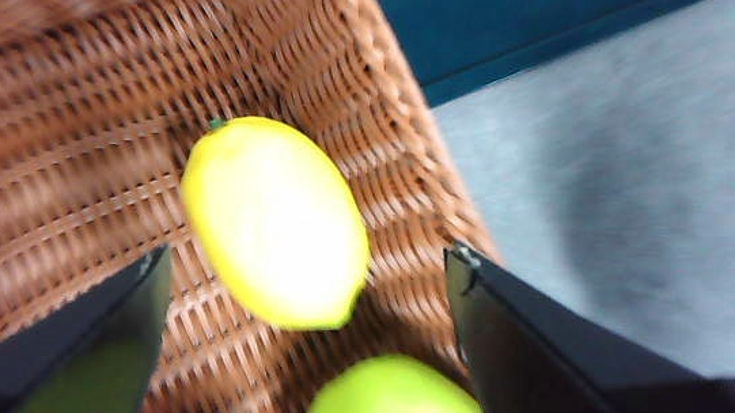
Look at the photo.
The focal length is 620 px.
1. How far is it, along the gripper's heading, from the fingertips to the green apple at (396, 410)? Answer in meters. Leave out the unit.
0.031
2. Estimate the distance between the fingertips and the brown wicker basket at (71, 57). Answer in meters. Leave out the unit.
0.159
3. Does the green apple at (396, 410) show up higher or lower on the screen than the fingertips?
lower
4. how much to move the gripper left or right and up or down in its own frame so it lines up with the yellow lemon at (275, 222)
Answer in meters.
0.011 left and 0.022 down
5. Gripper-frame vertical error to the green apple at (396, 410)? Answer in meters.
0.070 down
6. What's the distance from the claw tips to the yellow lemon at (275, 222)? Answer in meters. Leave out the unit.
0.065
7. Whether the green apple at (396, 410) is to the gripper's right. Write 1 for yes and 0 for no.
1
